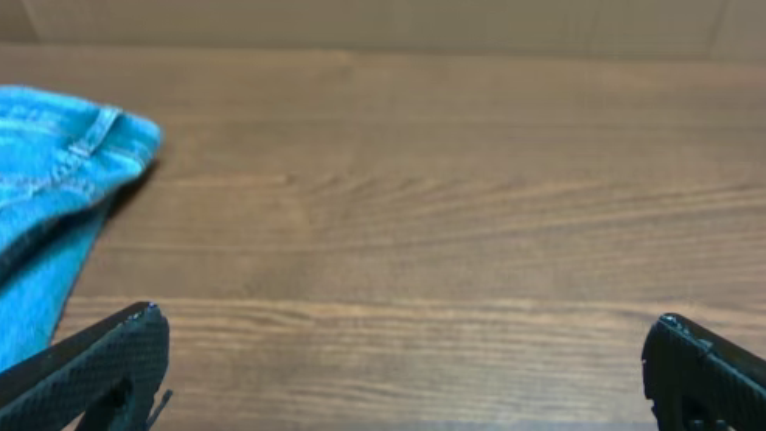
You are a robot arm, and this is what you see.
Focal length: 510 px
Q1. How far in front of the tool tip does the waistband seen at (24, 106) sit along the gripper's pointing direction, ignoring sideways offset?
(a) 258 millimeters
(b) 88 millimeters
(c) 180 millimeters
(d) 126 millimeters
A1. a

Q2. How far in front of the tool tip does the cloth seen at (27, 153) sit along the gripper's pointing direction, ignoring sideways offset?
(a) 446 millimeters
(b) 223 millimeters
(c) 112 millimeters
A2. b

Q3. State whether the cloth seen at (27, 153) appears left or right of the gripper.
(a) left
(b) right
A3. a

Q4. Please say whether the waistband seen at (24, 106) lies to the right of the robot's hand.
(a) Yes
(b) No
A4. b

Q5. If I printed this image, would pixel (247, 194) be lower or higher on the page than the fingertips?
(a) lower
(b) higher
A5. b

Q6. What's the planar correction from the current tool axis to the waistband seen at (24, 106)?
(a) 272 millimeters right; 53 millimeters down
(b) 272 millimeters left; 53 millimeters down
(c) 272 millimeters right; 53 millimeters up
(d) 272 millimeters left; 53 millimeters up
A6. b

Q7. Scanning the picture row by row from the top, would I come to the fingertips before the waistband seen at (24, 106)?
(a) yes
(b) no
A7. b

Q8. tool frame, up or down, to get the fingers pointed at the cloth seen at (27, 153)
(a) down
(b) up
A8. a

